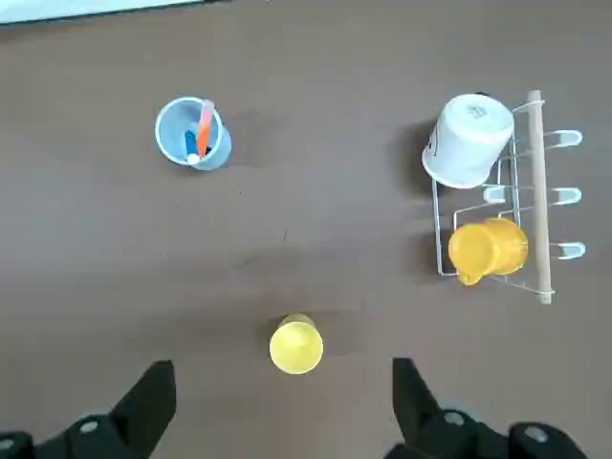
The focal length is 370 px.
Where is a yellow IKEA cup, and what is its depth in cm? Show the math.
Position in the image: (490, 248)
Edge pixels: (450, 259), (526, 237)
Apparent size = √((526 − 450)² + (259 − 237)²) = 79 px
Physical size ≈ 9.6 cm
Depth = focal length × physical size / apparent size = 370 × 9.6 / 79 = 45.0 cm
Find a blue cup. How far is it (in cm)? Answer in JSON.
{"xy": [179, 117], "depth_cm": 51.6}
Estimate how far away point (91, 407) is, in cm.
61.3
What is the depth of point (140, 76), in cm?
58.1
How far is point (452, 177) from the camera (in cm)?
48.7
